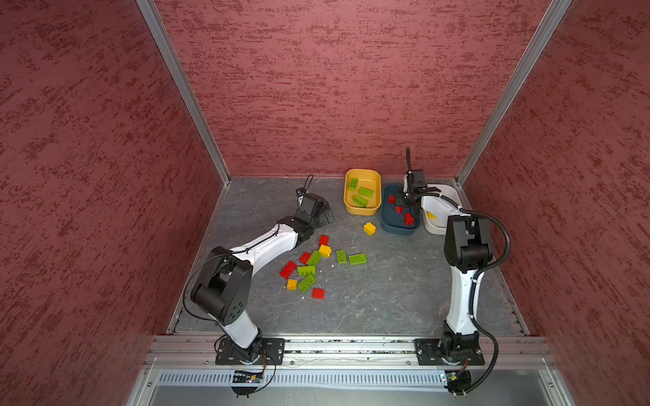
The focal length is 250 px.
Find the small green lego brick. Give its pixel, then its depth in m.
(341, 256), 0.947 m
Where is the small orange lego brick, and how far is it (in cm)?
(291, 285), 88.3 cm
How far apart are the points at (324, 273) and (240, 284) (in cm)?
50.4
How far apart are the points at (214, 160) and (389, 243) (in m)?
0.885
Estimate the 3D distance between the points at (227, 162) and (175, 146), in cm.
32.9
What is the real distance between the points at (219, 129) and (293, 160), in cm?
34.5
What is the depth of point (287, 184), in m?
1.219
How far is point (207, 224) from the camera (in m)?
1.115
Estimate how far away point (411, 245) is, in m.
1.007
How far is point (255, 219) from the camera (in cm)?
107.9
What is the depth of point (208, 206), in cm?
111.2
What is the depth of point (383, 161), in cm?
119.8
